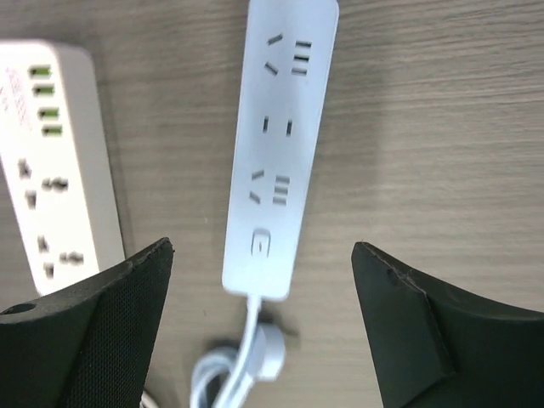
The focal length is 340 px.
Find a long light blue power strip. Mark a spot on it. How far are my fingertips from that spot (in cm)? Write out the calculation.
Where the fingertips would meet: at (265, 246), depth: about 14.9 cm
Long light blue power strip: at (280, 144), depth: about 18.5 cm
Ahead = object depth - fingertip depth = 18.5 - 14.9 = 3.6 cm
Right of the fingertips: about 0.8 cm
Down from the fingertips: about -5.2 cm
Total distance = sqrt(ahead^2 + right^2 + down^2) = sqrt(3.6^2 + 0.8^2 + (-5.2)^2) = 6.4 cm
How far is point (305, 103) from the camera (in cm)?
17.7
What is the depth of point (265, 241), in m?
0.204
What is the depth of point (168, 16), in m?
0.193
